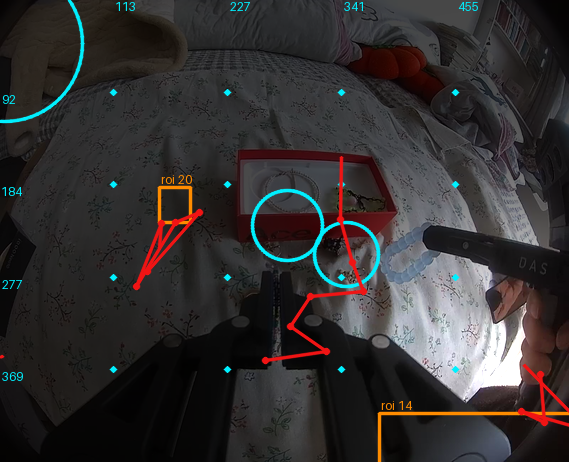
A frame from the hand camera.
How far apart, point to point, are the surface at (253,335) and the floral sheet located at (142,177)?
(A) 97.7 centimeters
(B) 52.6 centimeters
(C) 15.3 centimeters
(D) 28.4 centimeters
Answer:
D
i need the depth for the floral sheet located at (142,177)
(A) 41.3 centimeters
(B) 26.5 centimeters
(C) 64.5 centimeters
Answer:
B
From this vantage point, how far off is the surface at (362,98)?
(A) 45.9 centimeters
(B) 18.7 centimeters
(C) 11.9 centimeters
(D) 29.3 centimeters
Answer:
A
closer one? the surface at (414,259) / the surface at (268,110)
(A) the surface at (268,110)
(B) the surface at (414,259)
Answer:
B
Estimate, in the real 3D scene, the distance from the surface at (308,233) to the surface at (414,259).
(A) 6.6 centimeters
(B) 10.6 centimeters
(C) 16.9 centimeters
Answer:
C
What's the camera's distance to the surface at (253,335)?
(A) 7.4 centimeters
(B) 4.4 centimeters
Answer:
A
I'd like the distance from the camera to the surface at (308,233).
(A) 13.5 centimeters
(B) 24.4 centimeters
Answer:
B
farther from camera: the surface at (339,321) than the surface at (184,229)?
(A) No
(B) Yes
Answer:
A
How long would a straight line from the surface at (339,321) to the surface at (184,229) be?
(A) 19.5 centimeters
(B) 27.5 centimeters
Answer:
A
